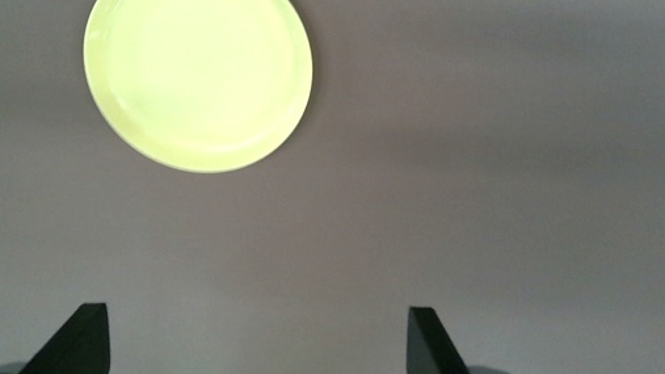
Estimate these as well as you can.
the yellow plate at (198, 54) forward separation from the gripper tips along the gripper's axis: 27.1 cm.
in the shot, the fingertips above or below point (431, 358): Above.
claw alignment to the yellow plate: Left: 6.8 cm; up: 9.6 cm.
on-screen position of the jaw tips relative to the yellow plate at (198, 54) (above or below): Below.
